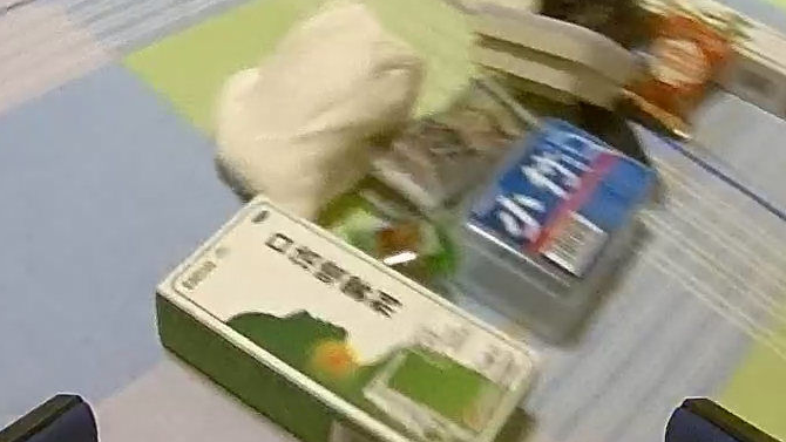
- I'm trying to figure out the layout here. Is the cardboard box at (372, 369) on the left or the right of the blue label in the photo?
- left
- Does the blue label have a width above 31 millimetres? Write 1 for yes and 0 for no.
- 1
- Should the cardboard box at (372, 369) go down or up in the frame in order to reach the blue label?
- up
